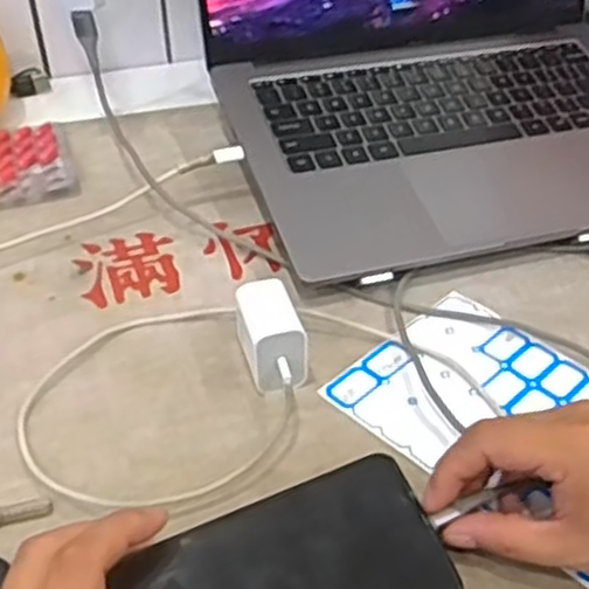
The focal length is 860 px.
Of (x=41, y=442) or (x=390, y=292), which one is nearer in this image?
(x=41, y=442)

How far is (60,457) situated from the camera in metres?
0.42

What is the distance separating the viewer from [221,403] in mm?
448

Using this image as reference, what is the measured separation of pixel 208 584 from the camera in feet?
1.09

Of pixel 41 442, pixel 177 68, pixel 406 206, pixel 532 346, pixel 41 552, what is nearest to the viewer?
pixel 41 552

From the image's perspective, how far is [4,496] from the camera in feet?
1.32

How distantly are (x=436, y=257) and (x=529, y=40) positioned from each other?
11.00 inches

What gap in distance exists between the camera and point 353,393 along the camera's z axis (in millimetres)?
453

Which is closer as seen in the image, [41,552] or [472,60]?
[41,552]

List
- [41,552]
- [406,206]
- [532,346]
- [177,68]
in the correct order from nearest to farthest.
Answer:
[41,552] < [532,346] < [406,206] < [177,68]

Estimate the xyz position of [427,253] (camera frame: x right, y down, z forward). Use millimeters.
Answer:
(80, -25, 515)

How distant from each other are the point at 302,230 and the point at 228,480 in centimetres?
17.4

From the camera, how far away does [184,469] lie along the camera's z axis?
41.5cm

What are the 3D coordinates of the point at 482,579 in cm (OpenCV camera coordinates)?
(8.3, 12.7, 36.9)

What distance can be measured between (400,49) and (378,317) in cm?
26.7

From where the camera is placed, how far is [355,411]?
44.4cm

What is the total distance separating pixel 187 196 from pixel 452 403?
252 mm

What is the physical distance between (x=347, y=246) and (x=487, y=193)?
0.11 m

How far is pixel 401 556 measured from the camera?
0.35m

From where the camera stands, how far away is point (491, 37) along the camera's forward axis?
27.26 inches

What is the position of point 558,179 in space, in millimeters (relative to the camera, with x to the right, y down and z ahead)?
(180, -79, 580)

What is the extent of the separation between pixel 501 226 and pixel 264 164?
0.16 metres

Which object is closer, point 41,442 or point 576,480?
point 576,480
